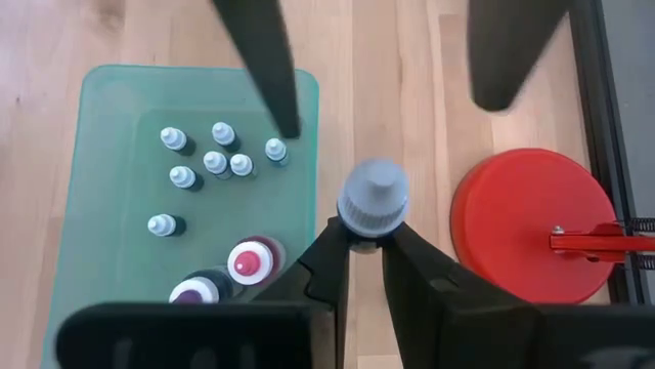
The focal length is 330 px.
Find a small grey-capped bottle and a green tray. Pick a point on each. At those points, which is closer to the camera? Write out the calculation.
Small grey-capped bottle: at (373, 200), depth ≈ 7.7 cm
Green tray: at (102, 122), depth ≈ 30.1 cm
Compare the depths: 7.7 < 30.1
Closer: small grey-capped bottle
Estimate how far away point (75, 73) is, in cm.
33.0
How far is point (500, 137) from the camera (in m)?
0.337
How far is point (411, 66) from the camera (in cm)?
34.6
